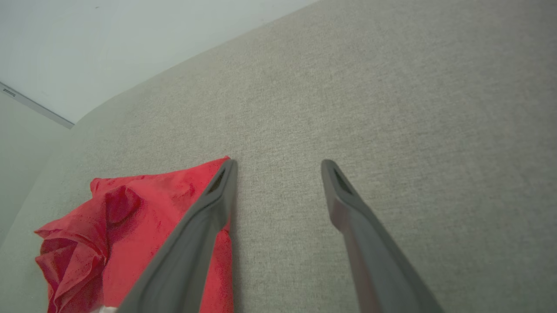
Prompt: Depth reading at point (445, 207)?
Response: 14.4 cm

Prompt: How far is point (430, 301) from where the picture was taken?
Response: 4.9 cm

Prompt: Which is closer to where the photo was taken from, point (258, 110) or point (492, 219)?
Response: Point (492, 219)

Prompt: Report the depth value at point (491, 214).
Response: 13.2 cm

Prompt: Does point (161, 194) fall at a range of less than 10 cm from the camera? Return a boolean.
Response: False

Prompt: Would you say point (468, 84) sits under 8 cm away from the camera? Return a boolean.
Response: False

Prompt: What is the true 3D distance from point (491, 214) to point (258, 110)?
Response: 22.4 cm

